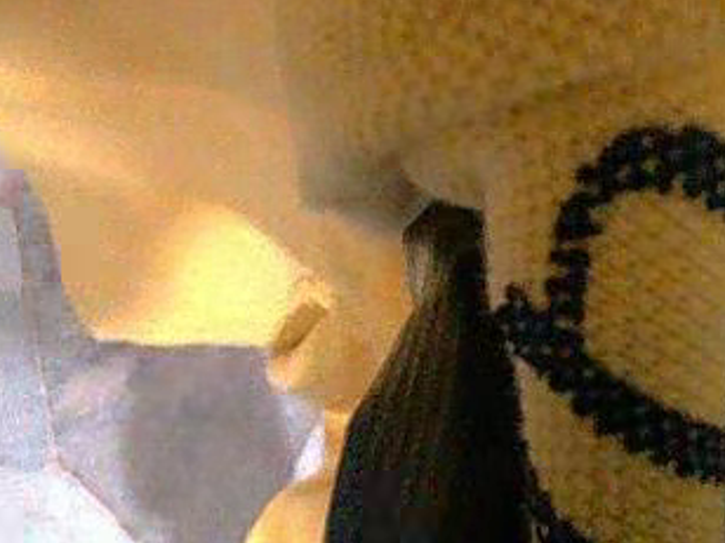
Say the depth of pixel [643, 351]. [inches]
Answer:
I'd estimate 2.1 in.
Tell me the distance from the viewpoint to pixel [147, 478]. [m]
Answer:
I'd estimate 0.745 m.
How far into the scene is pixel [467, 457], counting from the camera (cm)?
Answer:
Approximately 6.4 cm.
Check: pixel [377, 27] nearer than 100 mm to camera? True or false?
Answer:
True
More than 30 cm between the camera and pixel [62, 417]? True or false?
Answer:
True
